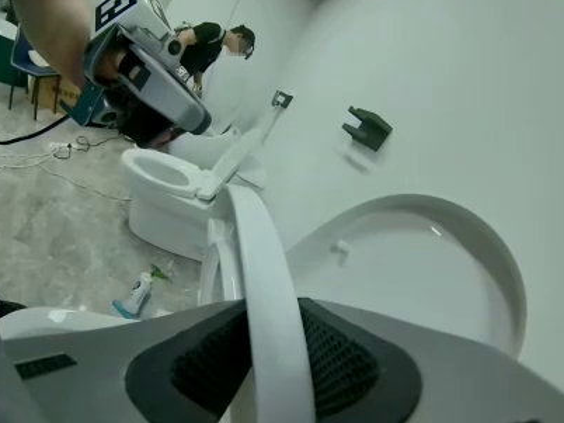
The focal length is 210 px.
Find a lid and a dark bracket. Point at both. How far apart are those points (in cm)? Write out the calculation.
Lid: at (226, 166), depth ≈ 108.2 cm
Dark bracket: at (373, 131), depth ≈ 69.1 cm
Offset in the image plane ≈ 61.3 cm
Depth offset = 108.2 - 69.1 = 39.1 cm
Straight-line distance = √(offset in the image plane² + depth offset²) = √(61.3² + 39.1²) = 72.7 cm
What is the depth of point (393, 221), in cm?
30.4
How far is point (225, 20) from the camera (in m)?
2.04
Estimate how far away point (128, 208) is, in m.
1.21
